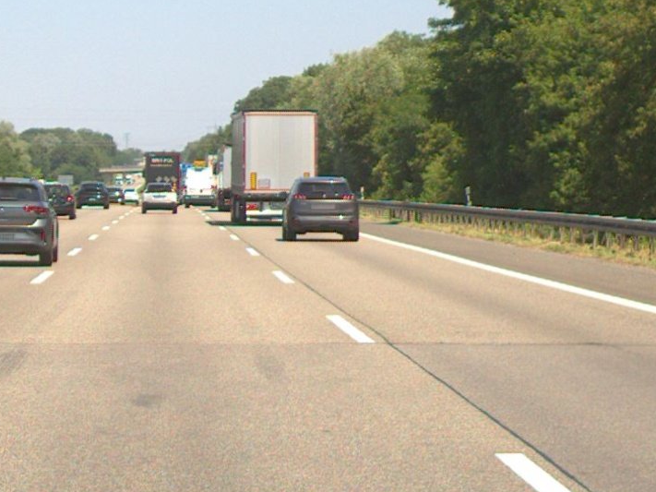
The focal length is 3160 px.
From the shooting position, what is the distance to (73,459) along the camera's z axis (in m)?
16.3

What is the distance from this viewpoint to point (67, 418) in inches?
749

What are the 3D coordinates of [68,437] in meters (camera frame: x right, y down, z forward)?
(-1.45, 1.06, 17.67)

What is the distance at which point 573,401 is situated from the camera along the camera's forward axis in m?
20.4

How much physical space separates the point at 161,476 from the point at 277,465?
782mm

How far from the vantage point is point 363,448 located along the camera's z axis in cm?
1703

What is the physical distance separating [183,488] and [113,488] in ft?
1.08

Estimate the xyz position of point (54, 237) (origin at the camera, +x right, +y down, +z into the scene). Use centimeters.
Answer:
(-460, -15, 5311)

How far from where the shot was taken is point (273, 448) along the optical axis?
1700cm

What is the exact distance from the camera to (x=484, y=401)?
67.0ft

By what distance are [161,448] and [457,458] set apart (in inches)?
65.0

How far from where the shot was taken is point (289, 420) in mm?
19026

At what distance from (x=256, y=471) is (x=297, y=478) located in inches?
15.6

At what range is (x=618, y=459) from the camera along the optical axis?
1653 cm

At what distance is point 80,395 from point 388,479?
5905 mm

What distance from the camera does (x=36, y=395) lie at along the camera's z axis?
2094 cm

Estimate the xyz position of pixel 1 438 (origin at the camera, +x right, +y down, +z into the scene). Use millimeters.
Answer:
(-1830, 1066, 17669)
